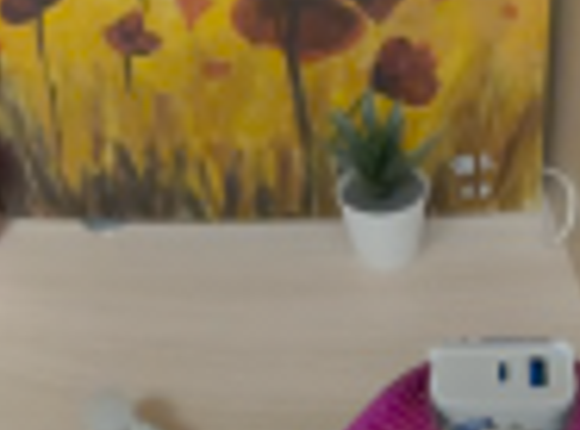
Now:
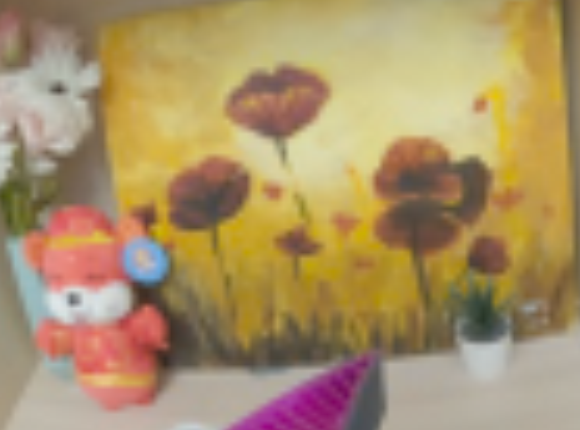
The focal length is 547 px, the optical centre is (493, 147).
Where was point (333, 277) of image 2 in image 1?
[174, 88]
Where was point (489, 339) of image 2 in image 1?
[388, 206]
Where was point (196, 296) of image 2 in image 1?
[21, 116]
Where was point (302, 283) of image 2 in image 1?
[136, 96]
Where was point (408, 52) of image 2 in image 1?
out of view
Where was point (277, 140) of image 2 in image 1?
out of view
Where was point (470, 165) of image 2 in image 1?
out of view
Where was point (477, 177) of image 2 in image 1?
out of view
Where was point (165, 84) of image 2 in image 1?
out of view
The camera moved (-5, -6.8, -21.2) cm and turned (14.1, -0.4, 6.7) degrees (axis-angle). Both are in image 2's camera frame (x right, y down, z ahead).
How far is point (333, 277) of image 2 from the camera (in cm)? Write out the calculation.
In image 1: (174, 88)
Lens distortion: too large to triangulate
Depth by eye ≈ 54.2 cm
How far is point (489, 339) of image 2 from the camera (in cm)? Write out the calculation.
In image 1: (388, 206)
Lens distortion: too large to triangulate
Depth by eye ≈ 54.9 cm
